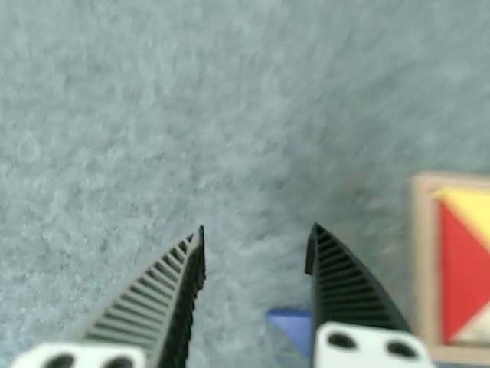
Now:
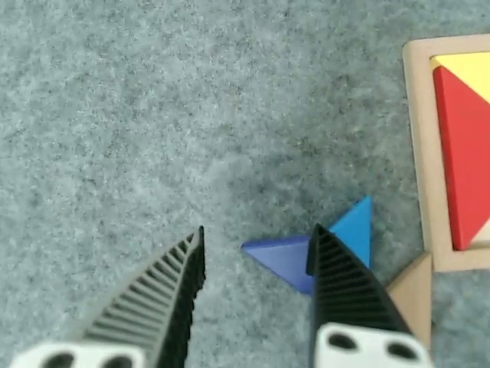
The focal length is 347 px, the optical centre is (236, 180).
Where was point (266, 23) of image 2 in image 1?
[307, 138]
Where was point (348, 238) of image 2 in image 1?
hidden
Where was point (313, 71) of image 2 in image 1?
[339, 181]
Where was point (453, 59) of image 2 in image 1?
[449, 192]
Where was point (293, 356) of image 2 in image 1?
out of view
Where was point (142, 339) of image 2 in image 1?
on the gripper
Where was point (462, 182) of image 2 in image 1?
[448, 292]
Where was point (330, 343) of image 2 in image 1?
on the gripper
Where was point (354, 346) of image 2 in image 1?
on the gripper
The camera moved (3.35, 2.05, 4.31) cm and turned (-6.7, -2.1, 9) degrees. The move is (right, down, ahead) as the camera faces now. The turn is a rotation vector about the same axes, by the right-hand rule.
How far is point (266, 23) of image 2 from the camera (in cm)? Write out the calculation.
Match in image 1: (307, 138)
Lens distortion: small
Without the rotation = (307, 138) rotated by (6.7, 2.1, -9) degrees = (311, 84)
Parallax in y = 84 - 23 = 61 px
Pixels from centre = 84 - 180 = -96 px
Depth = (focal length * move down - pixels from centre * move ahead) / parallax = (347 * 2.05 - (-96) * 4.31) / 61 = (711.35 - (-413.76)) / 61 = 1125.11 / 61 = 18.4 cm
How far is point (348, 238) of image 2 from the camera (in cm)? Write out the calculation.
Match in image 1: hidden, so can't triangulate
Depth by eye ~ 16.8 cm
